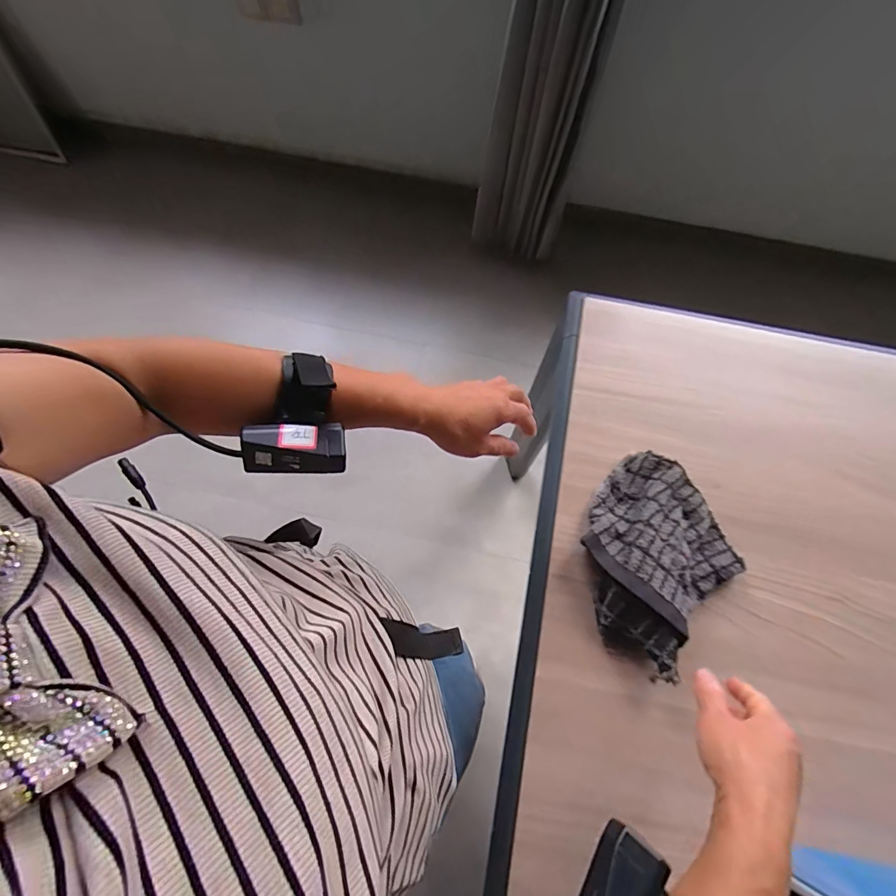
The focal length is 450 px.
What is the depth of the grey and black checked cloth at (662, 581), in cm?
47.5
